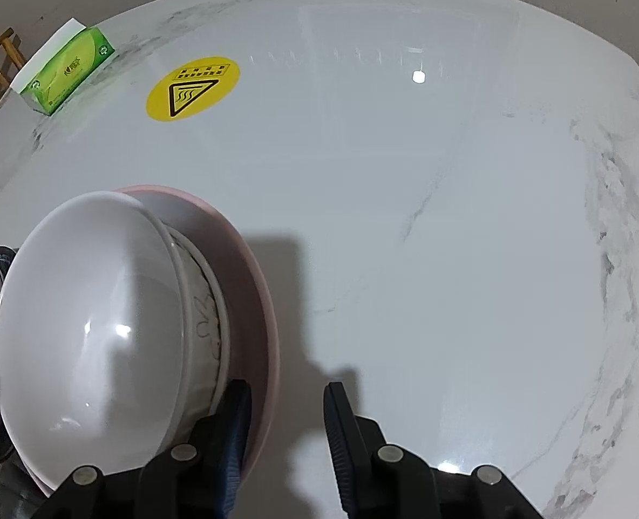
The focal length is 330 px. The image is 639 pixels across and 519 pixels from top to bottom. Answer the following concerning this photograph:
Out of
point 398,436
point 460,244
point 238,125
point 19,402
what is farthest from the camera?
point 238,125

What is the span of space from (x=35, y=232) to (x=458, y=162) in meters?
0.252

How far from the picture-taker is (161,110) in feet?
0.872

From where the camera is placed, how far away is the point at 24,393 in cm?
9.5

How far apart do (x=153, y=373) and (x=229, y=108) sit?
0.712 ft

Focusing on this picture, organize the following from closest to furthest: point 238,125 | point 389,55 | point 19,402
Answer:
point 19,402
point 238,125
point 389,55

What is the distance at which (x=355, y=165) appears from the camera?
0.219 m

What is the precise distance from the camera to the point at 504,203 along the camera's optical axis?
0.202m

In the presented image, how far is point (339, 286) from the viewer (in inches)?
7.44

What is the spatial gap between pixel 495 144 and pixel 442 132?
4.4 centimetres

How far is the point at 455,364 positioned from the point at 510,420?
51mm

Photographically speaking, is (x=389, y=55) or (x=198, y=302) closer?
(x=198, y=302)

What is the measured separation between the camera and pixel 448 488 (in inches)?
2.48

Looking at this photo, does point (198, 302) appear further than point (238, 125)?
No

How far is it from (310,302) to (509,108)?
0.242m

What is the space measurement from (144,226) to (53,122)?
37.2 cm

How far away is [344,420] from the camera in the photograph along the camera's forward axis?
9.0cm

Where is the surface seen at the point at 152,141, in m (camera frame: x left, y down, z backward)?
(0.141, -0.107, -0.250)

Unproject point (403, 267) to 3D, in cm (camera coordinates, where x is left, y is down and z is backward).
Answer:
(-4.9, 0.4, -19.0)

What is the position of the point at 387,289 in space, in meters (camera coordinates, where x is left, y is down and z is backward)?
(-0.039, 0.017, -0.186)

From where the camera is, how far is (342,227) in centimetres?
20.2

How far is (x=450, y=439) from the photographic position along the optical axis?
15.3 cm

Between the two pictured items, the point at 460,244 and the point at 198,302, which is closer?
the point at 198,302
